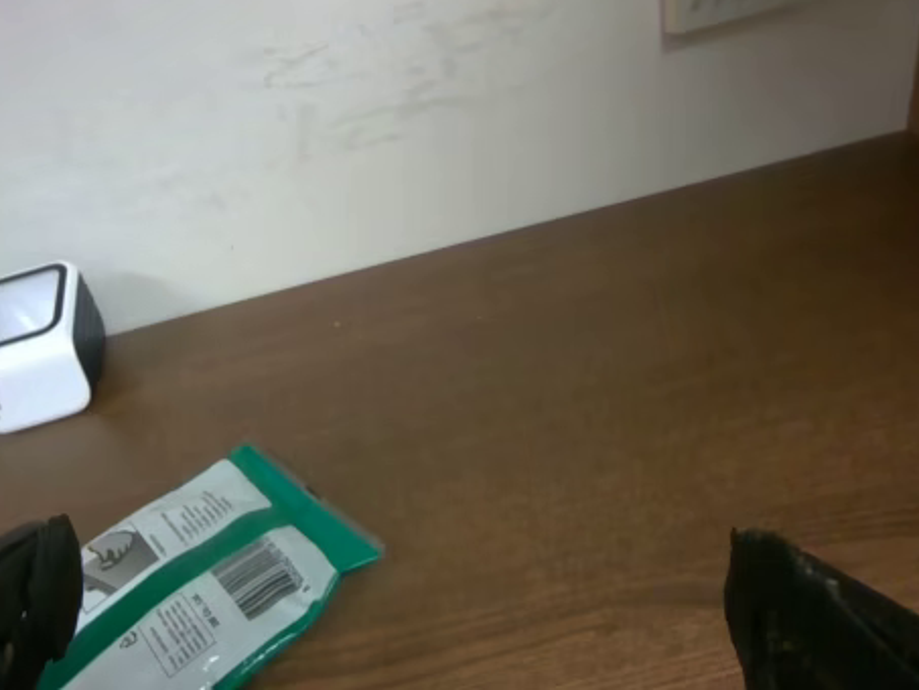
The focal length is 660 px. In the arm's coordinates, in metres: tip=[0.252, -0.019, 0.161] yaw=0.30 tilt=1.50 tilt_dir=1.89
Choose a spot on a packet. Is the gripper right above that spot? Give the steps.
Packet: at (211, 575)
Going straight down, the gripper lands: below the picture
Error right in the picture ≈ -0.125 m
Error up in the picture ≈ 0.148 m
Picture right, in the arm's axes = (cos(yaw), sin(yaw)) = (cos(0.30), sin(0.30)) = (0.955, 0.296)
Picture up, in the arm's axes = (-sin(yaw), cos(yaw)) = (-0.296, 0.955)
Move = error right * picture right + error up * picture up = -0.125 * (0.955, 0.296) + 0.148 * (-0.296, 0.955) = (-0.163, 0.104) m
Target = tip + move = (0.252, -0.019) + (-0.163, 0.104) = (0.089, 0.085) m
Length of the move = sqrt((-0.163)^2 + 0.104^2) = 0.193 m
Lined up (within 0.02 m)? 0.193 >= 0.02, so no
